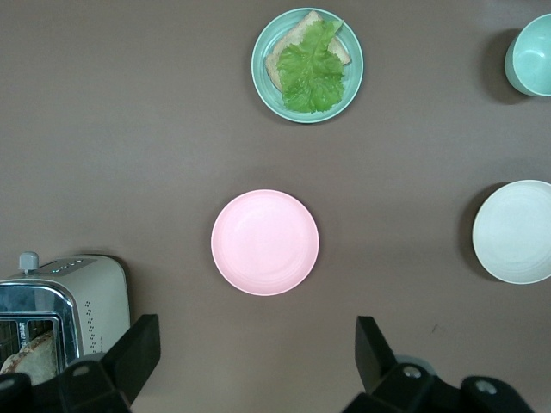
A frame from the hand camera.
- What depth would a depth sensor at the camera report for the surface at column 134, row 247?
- 0.645 metres
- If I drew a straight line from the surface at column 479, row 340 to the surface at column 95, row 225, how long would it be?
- 0.797 metres
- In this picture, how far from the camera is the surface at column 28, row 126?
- 0.620 metres
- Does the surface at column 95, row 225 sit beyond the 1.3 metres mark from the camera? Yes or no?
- no
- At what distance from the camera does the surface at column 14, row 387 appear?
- 0.099 metres
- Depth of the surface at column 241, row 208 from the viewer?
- 0.636 metres
